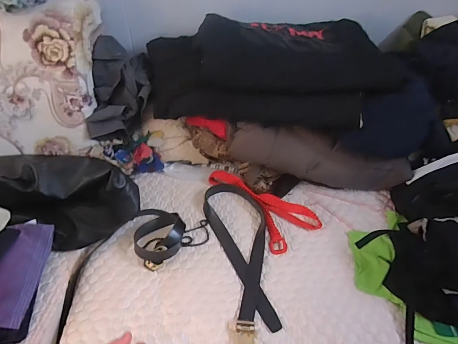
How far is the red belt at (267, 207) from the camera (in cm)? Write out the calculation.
Edges: (214, 170), (286, 250)
Real span ≈ 29.4 cm
Span in pixels = √((286 - 214)² + (250 - 170)²) = 108 px
Focal length ≈ 320 px
Distance from the camera = focal length × real span / span in pixels = 320 × 29.4 / 108 = 87.1 cm
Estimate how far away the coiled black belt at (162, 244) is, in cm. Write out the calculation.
Edges: (154, 208), (154, 270)
Real span ≈ 14.9 cm
Span in pixels = 270 - 208 = 62 px
Distance from the camera = focal length × real span / span in pixels = 320 × 14.9 / 62 = 76.9 cm
